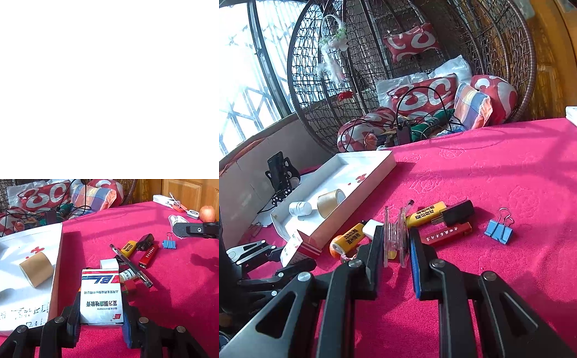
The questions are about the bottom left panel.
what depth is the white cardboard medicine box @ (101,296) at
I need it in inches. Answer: 3.8
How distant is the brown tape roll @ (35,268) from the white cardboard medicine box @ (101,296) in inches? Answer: 5.7
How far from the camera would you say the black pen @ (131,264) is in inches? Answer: 8.2
